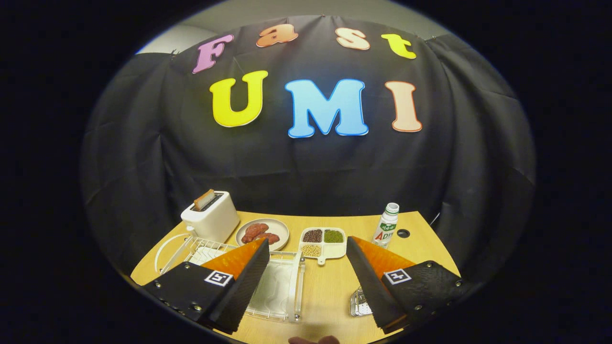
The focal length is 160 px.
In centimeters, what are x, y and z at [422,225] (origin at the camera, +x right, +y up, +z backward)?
(47.1, -22.5, -50.1)

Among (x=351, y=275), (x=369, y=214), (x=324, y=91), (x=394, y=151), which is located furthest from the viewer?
(x=369, y=214)

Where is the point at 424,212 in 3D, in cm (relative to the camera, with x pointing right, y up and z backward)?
(67.9, -23.2, -72.4)

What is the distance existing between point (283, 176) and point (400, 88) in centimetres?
71.6

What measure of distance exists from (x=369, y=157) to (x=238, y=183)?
0.61m

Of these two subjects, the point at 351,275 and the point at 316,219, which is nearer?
the point at 351,275

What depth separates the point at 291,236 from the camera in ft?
1.73

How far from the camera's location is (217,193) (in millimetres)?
540

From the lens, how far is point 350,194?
27.56 inches

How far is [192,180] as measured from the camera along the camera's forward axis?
2.251 feet

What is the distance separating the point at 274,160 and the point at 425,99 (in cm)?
80.8

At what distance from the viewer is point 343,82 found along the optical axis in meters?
0.52

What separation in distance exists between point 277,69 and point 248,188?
64.0cm

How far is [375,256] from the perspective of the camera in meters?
0.10

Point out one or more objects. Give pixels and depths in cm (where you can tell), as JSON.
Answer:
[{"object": "white toaster", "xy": [210, 217], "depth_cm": 41.2}, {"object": "small bottle", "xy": [387, 224], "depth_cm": 36.3}, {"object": "white wire dish rack", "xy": [207, 246]}, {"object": "small see-through basket", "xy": [357, 303]}, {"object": "clear drip tray", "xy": [279, 286]}, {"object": "wooden table", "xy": [330, 291], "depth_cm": 29.4}]

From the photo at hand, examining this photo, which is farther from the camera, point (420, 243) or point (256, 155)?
point (256, 155)

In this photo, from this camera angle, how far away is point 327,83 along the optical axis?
52.2 centimetres

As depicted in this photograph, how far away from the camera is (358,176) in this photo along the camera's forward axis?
0.67 metres
